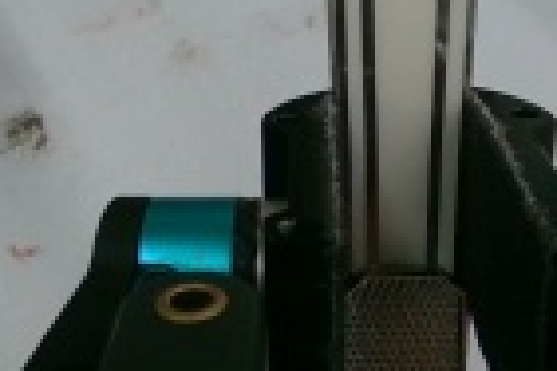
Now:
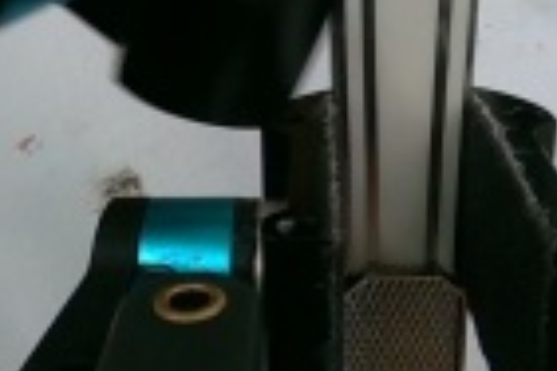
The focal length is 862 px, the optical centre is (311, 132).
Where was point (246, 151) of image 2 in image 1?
[149, 87]
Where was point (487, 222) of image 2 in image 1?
on the gripper
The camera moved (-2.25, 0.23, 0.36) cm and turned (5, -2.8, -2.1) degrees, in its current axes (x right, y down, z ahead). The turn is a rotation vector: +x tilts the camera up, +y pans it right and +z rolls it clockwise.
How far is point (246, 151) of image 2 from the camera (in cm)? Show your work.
In image 1: (149, 87)
Lens distortion: small
With the camera's turn undone = (149, 87) rotated by (-5, 2.8, 2.1) degrees = (193, 157)
Shift in x = 193 - 246 = -53 px
Pixels from centre = 193 - 311 = -118 px
Depth = (focal length * move right - pixels from centre * move ahead) / shift = (862 * (-2.25) - (-118) * 0.36) / (-53) = (-1939.5 - (-42.48)) / (-53) = -1897.02 / (-53) = 35.8 cm
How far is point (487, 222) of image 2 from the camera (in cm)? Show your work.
In image 1: it moves with the camera, so can't triangulate
Estimated depth ≈ 8.9 cm
